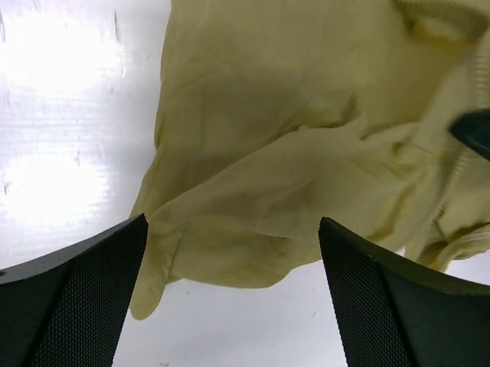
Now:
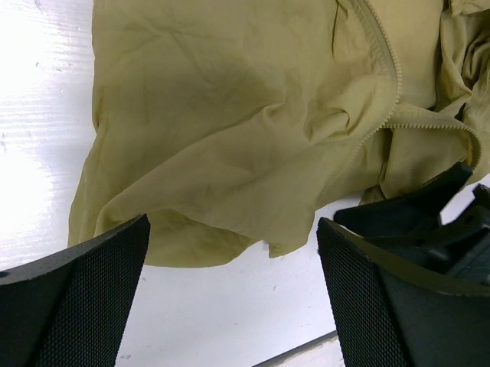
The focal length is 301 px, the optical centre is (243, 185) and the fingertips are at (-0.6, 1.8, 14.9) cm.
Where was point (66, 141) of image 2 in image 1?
[130, 160]
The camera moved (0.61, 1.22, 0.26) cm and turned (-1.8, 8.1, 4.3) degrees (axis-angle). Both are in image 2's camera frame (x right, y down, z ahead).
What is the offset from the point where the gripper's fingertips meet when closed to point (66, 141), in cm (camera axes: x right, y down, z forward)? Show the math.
Same point in image 1: (130, 160)
Lens distortion: small
Without the rotation = (130, 160) rotated by (1.8, -8.1, -4.3) degrees = (76, 159)
Shift in y = 159 - 141 = 18 px
Pixels from centre = 159 - 185 = -26 px
Depth = (focal length × move down - pixels from centre × move ahead) / shift = (301 × 1.22 - (-26) × 0.26) / 18 = (367.22 - (-6.76)) / 18 = 373.98 / 18 = 20.8 cm
Right of the camera ≈ -12.4 cm
Down from the camera ≈ -3.1 cm
Offset = (right, down, depth) - fingertips = (-12.4, -3.1, 20.8) - (-0.6, 1.8, 14.9) = (-11.8, -4.9, 5.9) cm
Between the fingers? no
